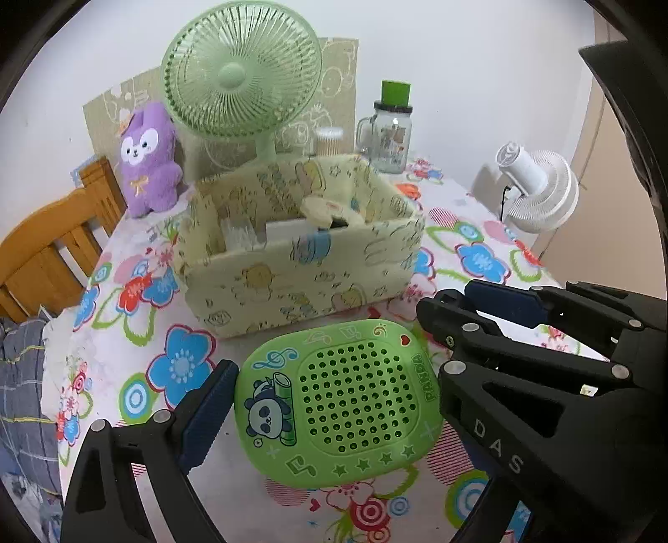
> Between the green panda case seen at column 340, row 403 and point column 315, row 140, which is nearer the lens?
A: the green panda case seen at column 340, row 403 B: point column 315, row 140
A
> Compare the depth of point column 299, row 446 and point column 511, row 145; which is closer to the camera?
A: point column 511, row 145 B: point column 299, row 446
B
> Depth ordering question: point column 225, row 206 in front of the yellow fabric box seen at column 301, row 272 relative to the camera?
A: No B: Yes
A
